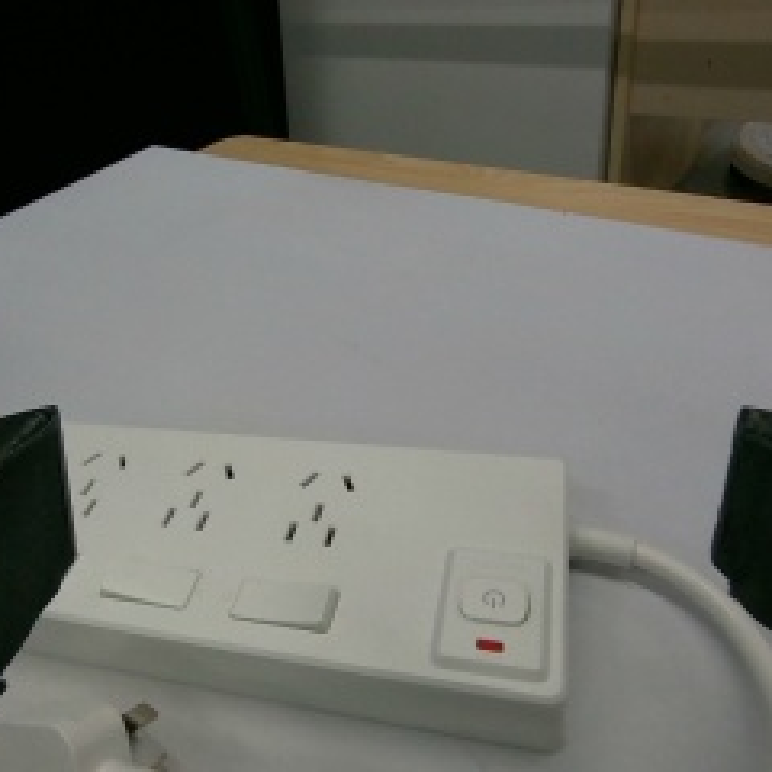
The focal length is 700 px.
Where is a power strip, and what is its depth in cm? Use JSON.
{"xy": [320, 574], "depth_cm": 20.7}
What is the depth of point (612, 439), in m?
0.266
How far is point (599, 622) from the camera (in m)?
0.207
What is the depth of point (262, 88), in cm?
158.6
